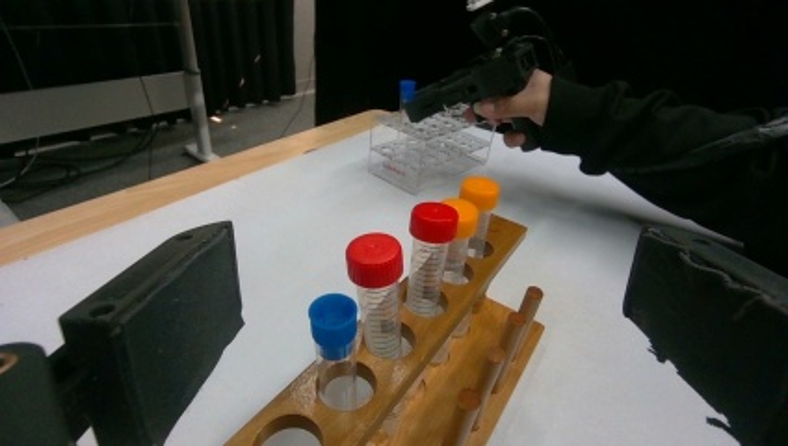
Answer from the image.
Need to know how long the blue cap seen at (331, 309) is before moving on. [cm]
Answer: 2.2 cm
